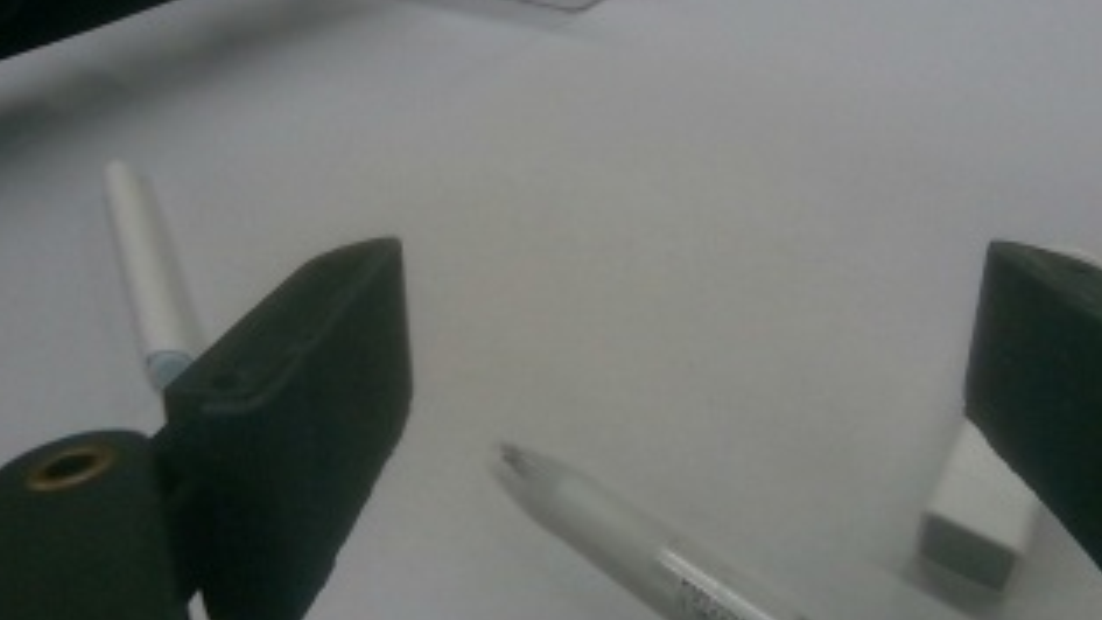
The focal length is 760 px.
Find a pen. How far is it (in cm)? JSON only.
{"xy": [648, 562], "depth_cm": 17.4}
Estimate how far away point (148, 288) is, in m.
0.261
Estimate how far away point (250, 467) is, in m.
0.063
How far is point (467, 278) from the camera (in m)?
0.259
